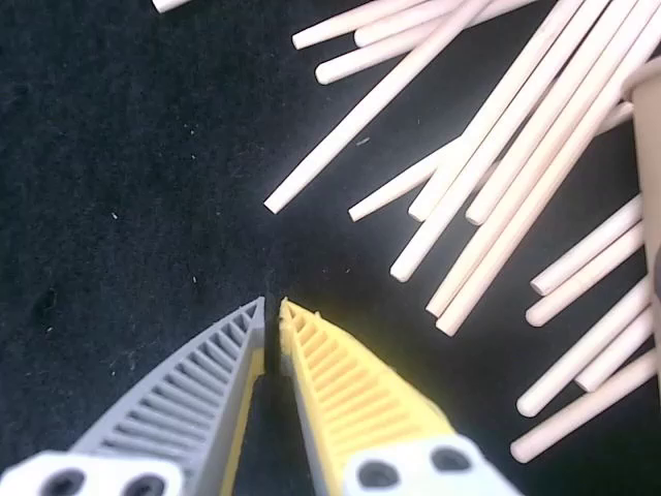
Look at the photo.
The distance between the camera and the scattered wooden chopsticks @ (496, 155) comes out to fourteen centimetres.
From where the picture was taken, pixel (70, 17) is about fifteen centimetres away.
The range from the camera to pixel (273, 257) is fourteen centimetres.
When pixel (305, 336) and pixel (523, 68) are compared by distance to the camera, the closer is pixel (305, 336).
